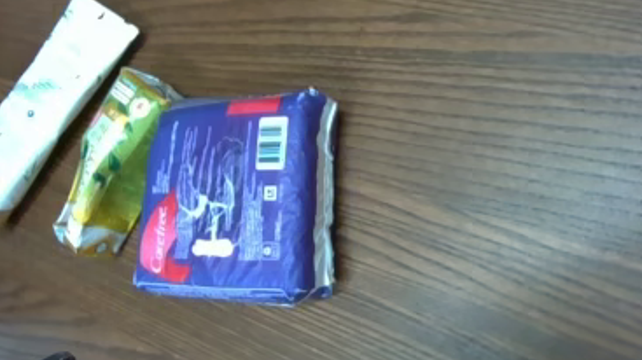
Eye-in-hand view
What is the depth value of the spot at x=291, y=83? 410 millimetres
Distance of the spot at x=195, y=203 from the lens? 357 millimetres
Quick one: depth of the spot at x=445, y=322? 344 millimetres
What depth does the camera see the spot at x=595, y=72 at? 326 millimetres
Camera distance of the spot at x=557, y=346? 317 millimetres
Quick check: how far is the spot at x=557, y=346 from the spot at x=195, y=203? 231 millimetres
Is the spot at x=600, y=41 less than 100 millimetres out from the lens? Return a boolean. False
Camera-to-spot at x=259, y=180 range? 342 millimetres
